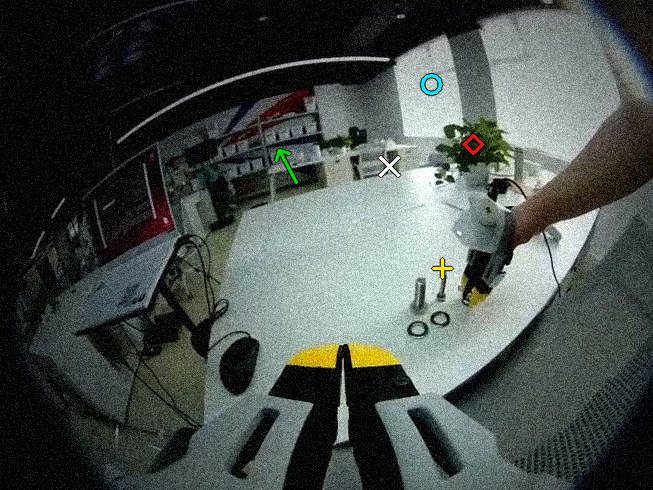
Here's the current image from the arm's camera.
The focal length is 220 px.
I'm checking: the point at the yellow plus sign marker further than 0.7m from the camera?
No

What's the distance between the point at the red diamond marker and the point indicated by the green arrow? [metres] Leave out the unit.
4.94

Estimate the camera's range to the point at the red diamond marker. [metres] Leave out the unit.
0.81

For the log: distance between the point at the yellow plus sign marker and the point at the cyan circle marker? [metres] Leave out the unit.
3.85

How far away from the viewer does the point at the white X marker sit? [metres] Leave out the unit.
3.35

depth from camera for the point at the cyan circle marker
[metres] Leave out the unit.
2.67

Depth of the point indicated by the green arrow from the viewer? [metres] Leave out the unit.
4.82

